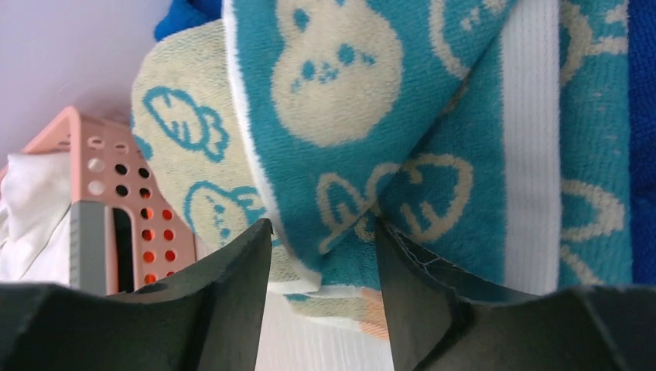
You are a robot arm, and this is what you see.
From where the camera stands, is the paler cloth at (185, 154) or the teal towel at (340, 116) closer?

The teal towel

What depth does the camera see the point at (252, 185) at?

6.3 inches

Okay, how far behind the point at (298, 93) does the point at (66, 231) sit?

4.5 inches

What distance separates the point at (574, 250) from the camera?

3.9 inches

